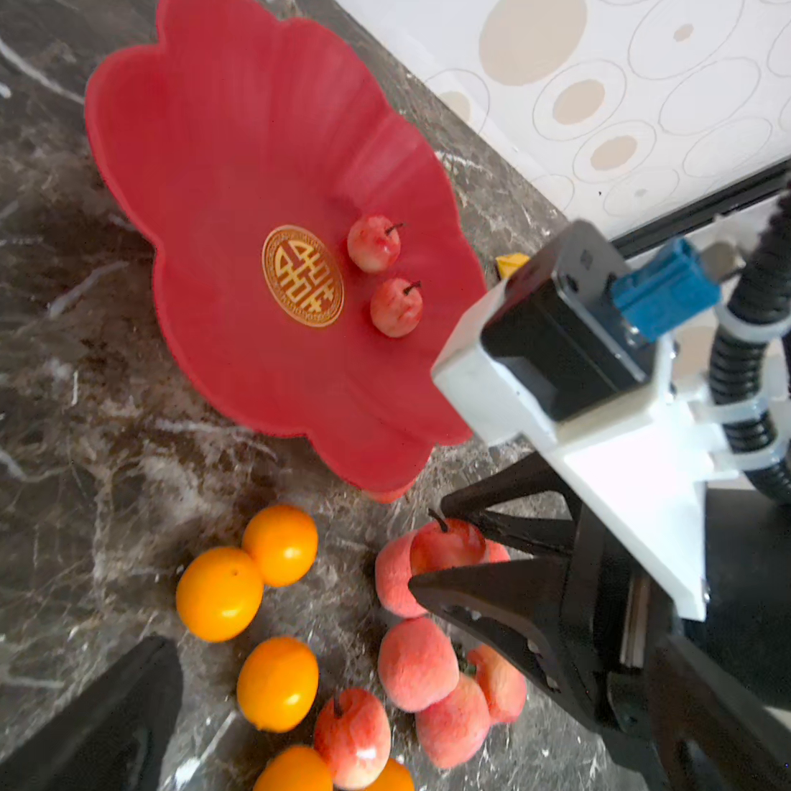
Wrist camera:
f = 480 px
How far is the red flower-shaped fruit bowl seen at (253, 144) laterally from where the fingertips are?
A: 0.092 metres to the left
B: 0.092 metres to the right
A

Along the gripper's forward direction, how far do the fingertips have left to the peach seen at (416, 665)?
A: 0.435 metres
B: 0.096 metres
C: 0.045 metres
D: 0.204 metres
B

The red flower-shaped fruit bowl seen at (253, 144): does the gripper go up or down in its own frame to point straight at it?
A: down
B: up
B

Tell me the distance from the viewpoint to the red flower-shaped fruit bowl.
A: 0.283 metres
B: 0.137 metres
A

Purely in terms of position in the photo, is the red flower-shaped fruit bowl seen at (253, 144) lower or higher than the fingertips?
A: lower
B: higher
B

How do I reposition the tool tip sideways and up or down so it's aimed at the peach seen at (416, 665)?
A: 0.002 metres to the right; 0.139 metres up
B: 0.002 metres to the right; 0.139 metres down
B

